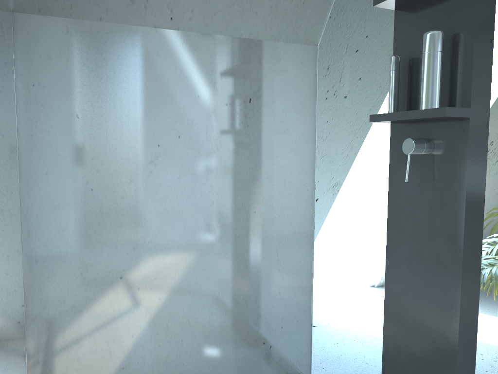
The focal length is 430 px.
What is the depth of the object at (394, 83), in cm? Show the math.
Opposite edges: (395, 55), (393, 112)
Real span ~ 14.5 cm
Apparent span = sqrt((395 - 393)**2 + (112 - 55)**2) = 57 px
Depth = focal length * real span / apparent span = 430 * 14.5 / 57 = 109.4 cm
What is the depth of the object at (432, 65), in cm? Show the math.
Opposite edges: (433, 31), (429, 108)
Real span ~ 17.7 cm
Apparent span = sqrt((433 - 429)**2 + (108 - 31)**2) = 77 px
Depth = focal length * real span / apparent span = 430 * 17.7 / 77 = 98.8 cm
